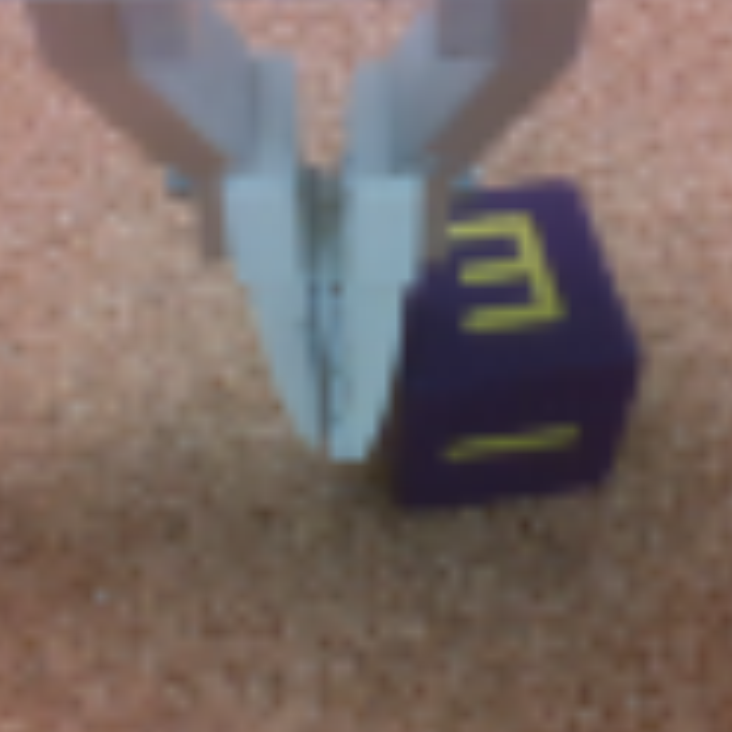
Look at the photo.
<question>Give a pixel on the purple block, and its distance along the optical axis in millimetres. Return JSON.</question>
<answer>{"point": [525, 371], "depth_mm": 244}</answer>
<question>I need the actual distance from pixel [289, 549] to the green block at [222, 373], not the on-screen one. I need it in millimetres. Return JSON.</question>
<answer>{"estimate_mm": null}</answer>
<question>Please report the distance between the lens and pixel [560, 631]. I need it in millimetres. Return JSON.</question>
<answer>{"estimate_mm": 180}</answer>
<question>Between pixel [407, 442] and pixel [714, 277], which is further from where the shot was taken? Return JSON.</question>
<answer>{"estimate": "pixel [407, 442]"}</answer>
